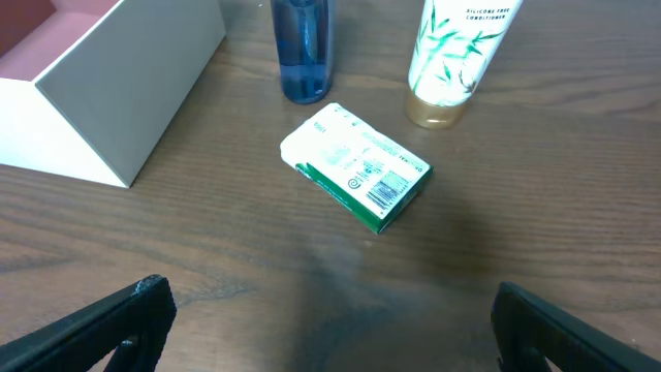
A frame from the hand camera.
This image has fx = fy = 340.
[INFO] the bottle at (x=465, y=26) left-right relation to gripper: right
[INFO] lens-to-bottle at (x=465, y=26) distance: 194 mm
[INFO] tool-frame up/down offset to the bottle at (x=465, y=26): 74 mm up
